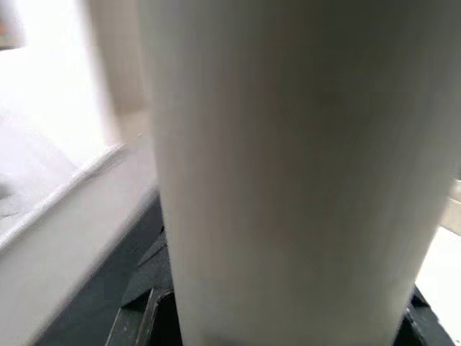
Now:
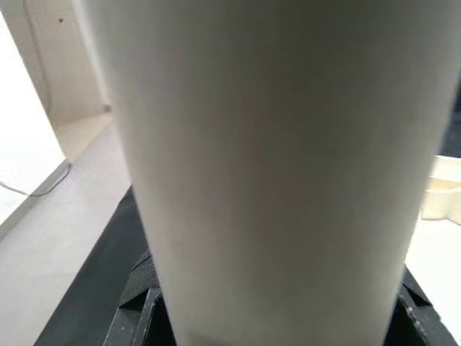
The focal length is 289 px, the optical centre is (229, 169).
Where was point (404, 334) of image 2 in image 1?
on the gripper
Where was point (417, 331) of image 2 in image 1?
on the gripper
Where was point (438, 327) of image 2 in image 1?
on the gripper
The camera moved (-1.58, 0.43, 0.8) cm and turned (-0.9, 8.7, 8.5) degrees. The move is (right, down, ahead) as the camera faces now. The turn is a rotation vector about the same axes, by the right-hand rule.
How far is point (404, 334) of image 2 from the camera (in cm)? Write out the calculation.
Match in image 1: it moves with the camera, so can't triangulate
Depth by eye ~ 6.2 cm
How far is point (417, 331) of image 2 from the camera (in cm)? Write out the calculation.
Match in image 1: it moves with the camera, so can't triangulate
Depth by eye ~ 5.8 cm
